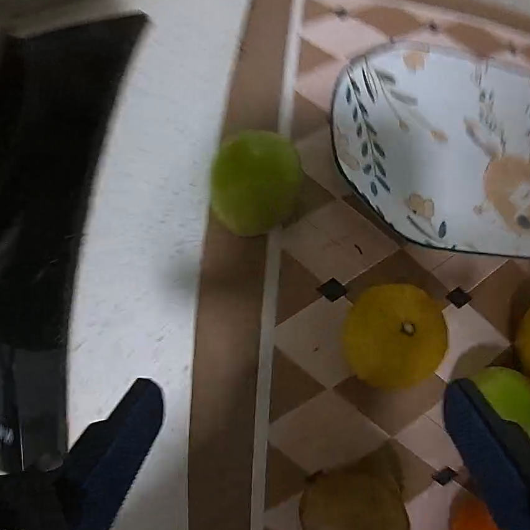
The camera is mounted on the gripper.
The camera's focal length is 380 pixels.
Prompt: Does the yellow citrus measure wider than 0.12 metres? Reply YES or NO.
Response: NO

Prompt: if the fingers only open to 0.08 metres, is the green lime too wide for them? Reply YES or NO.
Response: NO

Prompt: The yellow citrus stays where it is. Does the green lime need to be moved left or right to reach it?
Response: right

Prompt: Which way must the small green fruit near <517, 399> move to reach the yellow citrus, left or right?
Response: left

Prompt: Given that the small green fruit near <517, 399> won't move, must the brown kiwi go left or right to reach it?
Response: right

